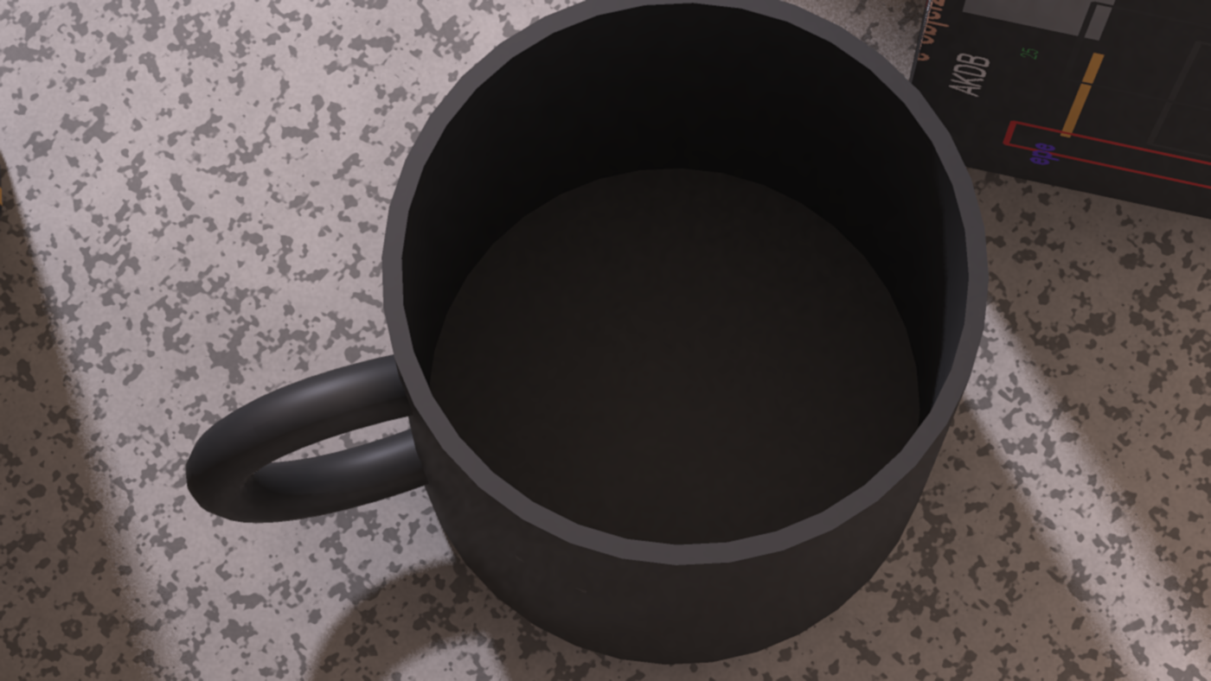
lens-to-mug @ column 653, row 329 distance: 57 cm
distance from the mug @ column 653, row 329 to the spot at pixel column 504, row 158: 5 cm
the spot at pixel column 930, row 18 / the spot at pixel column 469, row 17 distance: 10 cm
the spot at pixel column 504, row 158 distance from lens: 54 cm
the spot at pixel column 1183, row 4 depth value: 49 cm
